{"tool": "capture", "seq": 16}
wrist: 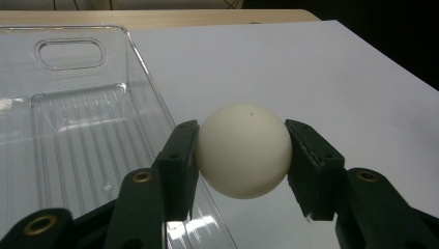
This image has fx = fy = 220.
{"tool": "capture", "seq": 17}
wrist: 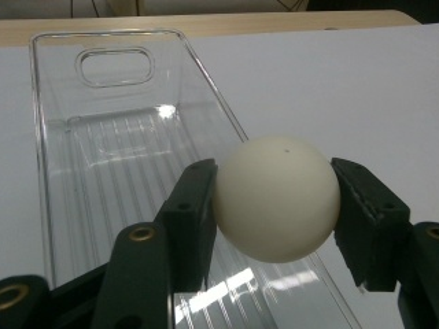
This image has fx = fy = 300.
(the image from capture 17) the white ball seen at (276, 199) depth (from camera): 6.5 cm
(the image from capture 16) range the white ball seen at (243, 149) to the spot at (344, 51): 51.8 cm
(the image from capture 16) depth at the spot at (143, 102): 21.3 cm
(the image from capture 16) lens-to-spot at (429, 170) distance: 30.1 cm
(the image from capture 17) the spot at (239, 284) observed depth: 18.3 cm
